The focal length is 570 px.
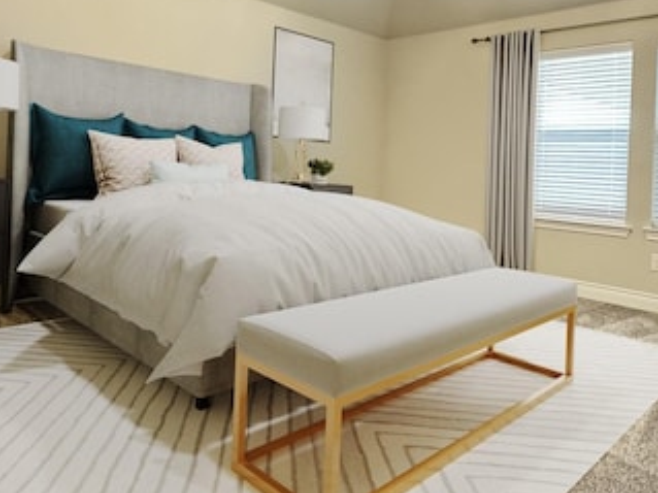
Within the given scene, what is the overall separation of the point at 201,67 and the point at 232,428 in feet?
10.6

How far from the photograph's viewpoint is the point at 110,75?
4.06 metres

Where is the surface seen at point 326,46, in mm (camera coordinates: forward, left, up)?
(5319, 7, 1934)

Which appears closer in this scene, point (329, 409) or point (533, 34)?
point (329, 409)

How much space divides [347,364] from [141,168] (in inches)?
101

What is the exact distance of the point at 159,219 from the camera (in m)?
2.52

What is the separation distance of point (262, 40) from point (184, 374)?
349cm

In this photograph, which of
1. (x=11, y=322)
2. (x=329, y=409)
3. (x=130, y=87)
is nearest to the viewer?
(x=329, y=409)

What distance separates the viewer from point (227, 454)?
6.75ft

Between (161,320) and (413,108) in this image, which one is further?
(413,108)

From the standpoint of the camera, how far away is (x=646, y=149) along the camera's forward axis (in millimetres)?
4085

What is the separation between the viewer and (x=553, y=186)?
4.73m

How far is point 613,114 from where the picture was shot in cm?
425

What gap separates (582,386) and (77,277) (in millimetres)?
2372

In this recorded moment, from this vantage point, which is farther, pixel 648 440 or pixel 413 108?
pixel 413 108

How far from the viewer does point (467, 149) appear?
526cm

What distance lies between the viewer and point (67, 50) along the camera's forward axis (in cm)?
394

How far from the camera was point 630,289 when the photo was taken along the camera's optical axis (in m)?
4.25

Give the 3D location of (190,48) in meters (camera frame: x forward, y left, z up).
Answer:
(4.52, 1.08, 1.59)

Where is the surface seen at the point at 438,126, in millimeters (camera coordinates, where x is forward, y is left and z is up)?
(5458, -1094, 1194)

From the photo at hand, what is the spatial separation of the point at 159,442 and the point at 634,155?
12.5 ft

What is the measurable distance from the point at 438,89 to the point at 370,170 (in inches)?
44.2

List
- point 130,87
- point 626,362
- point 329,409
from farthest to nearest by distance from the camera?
1. point 130,87
2. point 626,362
3. point 329,409
